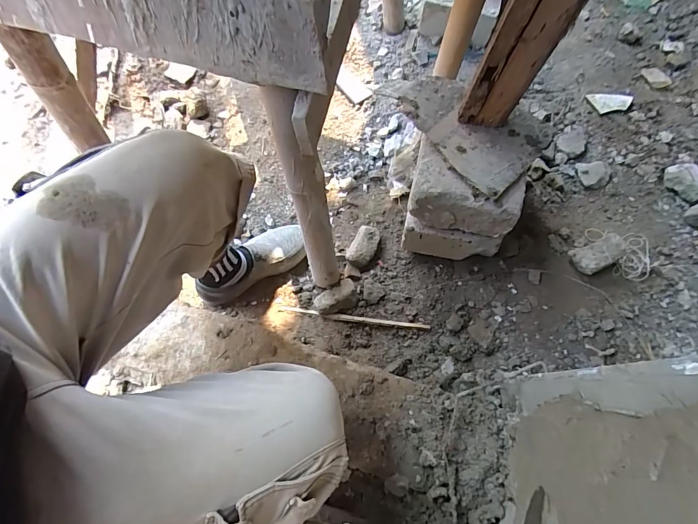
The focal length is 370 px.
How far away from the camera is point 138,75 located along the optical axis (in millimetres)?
1057

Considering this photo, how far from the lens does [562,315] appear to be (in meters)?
0.769

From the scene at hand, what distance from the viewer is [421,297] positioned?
83.5 cm

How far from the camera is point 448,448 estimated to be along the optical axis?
584mm

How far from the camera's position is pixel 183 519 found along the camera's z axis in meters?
0.341

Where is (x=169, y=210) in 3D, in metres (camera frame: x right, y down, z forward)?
(-0.182, -0.052, 0.378)

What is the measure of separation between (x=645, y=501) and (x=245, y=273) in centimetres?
66.4

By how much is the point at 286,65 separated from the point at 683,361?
0.459 m

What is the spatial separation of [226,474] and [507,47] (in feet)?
2.166

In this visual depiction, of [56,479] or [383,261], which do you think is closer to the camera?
[56,479]

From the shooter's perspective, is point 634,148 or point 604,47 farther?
point 604,47

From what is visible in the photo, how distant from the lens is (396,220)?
89.3 centimetres

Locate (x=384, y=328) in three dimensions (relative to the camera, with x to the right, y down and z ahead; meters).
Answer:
(0.077, 0.143, 0.808)

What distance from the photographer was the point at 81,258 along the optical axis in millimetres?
370

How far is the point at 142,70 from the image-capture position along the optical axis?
1.068 m

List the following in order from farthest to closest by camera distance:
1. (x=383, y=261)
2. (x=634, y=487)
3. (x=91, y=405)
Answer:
(x=383, y=261) → (x=91, y=405) → (x=634, y=487)

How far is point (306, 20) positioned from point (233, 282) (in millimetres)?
521

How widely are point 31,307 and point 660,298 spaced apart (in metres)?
1.066

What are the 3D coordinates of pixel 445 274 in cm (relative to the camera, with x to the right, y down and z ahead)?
(21.8, 2.9, 84.5)

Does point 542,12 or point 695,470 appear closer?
point 695,470

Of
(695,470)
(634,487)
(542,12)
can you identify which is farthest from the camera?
(542,12)

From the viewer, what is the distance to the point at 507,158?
682 millimetres

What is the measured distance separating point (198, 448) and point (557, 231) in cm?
83.7
